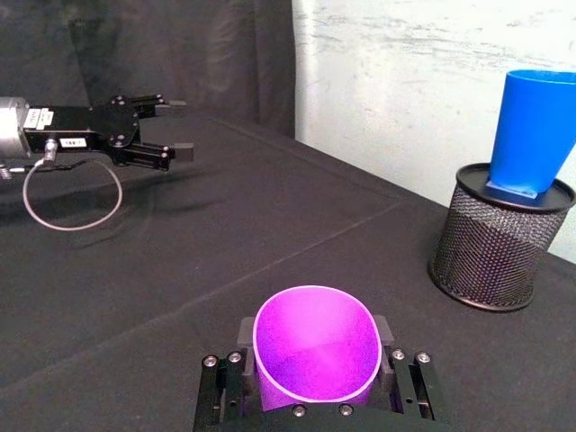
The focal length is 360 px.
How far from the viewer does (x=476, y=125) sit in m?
0.648

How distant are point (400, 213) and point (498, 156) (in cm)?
16.3

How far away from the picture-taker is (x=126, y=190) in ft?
1.575

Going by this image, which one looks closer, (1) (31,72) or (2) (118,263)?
(2) (118,263)

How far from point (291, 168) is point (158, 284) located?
0.295 meters

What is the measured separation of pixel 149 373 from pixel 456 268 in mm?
251

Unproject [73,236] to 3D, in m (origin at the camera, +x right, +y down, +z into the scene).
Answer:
(-0.232, 0.021, 0.381)

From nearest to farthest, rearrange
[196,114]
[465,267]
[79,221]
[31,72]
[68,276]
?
[465,267] → [68,276] → [79,221] → [31,72] → [196,114]

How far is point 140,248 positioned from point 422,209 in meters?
0.329

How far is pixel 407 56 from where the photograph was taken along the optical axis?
2.381 ft

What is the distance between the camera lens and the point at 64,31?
0.652m

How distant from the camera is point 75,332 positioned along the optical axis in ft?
0.882

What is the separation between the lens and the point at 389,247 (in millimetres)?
371

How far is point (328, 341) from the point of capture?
169 mm

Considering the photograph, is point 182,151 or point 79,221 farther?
point 79,221

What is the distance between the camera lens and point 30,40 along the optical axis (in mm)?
625

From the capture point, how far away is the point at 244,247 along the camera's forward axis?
1.212 feet

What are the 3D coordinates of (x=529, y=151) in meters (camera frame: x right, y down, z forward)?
(0.175, -0.047, 0.254)

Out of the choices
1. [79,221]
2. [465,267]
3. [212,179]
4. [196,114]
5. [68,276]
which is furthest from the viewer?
[196,114]

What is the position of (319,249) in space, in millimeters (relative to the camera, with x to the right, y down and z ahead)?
(33, 34, 368)

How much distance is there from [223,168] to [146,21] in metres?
0.428

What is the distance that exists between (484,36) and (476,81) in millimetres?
72

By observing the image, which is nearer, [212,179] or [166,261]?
[166,261]
